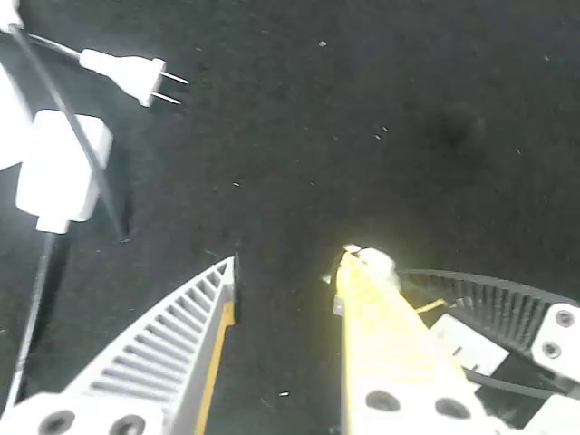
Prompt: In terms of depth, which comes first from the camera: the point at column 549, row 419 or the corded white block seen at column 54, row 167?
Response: point at column 549, row 419

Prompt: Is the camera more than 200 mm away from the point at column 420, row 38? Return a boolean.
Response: true

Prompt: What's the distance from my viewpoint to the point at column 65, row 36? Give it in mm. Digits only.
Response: 221

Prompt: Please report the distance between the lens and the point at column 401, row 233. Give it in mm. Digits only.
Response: 221

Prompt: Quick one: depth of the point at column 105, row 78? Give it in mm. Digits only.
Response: 217

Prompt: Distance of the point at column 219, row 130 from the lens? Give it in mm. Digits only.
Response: 221

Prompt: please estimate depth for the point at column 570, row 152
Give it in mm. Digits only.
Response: 244

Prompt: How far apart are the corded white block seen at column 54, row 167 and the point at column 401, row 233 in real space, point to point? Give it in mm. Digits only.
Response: 172

